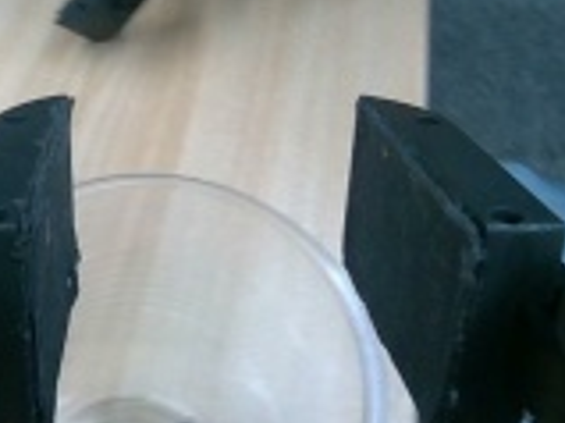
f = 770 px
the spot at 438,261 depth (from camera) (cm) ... 9.1
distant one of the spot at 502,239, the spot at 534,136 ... spot at 534,136
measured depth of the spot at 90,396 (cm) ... 21.0
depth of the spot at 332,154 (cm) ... 27.4
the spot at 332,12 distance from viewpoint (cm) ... 31.3
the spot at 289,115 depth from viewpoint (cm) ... 27.9
